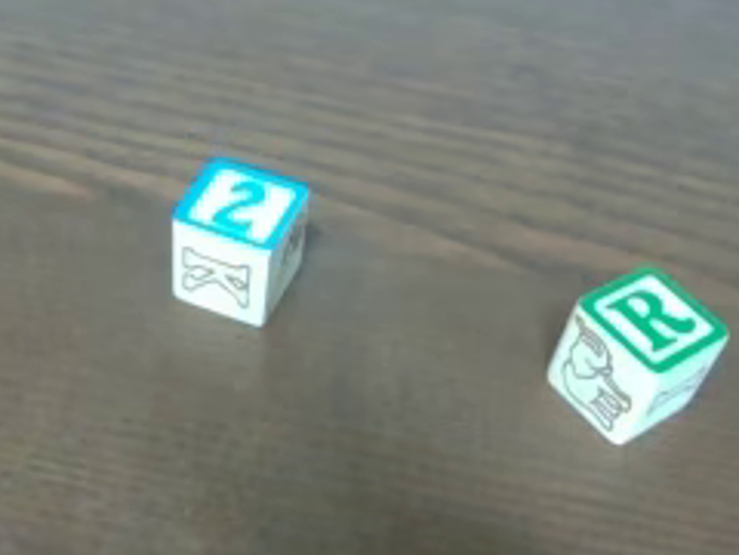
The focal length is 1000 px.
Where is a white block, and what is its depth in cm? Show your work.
Position in the image: (244, 211)
Edges: (214, 308), (260, 171)
Span in pixels = √((260 - 214)² + (308 - 171)²) = 145 px
Real span ≈ 4.0 cm
Distance from the camera = focal length × real span / span in pixels = 1000 × 4.0 / 145 = 27.6 cm
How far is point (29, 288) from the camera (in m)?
0.286
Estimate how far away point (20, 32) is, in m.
0.365
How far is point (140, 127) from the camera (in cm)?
33.6
